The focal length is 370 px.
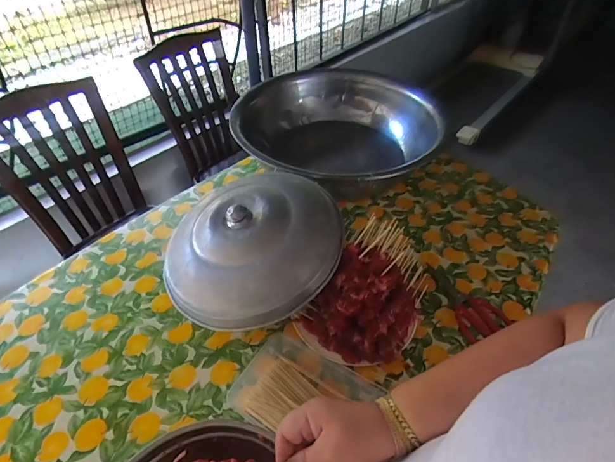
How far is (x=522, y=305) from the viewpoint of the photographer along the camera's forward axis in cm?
80.3

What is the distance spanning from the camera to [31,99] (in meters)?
1.11

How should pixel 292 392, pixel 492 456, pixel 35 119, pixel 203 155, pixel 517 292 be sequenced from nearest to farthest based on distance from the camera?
pixel 492 456 → pixel 292 392 → pixel 517 292 → pixel 35 119 → pixel 203 155

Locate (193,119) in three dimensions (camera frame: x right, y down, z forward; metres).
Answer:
(-0.494, -0.483, 1.585)

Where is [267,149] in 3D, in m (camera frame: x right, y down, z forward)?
(-0.131, -0.266, 1.195)

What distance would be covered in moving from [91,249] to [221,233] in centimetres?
42.9

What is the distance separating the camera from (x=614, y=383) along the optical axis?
7.72 inches

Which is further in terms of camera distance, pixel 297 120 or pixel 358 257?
pixel 297 120

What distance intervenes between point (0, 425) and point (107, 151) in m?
0.95

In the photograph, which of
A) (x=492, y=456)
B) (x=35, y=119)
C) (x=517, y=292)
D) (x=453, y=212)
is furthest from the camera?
(x=35, y=119)

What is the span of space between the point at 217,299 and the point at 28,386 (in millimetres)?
383

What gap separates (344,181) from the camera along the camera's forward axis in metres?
0.85

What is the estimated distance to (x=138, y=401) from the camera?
641 millimetres

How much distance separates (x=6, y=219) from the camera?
4.099 ft

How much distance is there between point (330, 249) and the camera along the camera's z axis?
0.66 meters

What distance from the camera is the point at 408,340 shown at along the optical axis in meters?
0.72

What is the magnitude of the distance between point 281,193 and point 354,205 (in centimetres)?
32.9

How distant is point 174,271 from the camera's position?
69.6cm

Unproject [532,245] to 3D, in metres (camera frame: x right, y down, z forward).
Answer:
(0.564, 0.036, 0.932)

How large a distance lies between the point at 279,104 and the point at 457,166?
613 mm

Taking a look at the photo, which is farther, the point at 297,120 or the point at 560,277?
the point at 560,277

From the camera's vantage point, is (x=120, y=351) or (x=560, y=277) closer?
(x=120, y=351)

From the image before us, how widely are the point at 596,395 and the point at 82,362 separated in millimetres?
773
